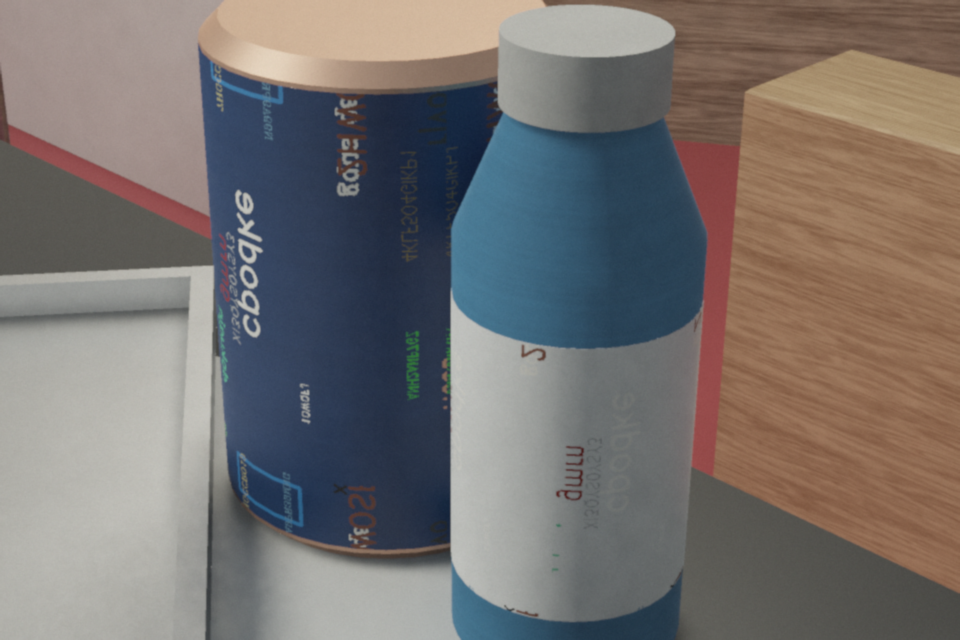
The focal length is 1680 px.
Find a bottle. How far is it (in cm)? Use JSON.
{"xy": [575, 339], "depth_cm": 28.7}
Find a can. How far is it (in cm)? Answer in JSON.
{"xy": [343, 254], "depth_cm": 32.1}
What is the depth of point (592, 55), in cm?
27.3
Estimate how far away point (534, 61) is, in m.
0.276
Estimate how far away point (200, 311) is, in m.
0.434
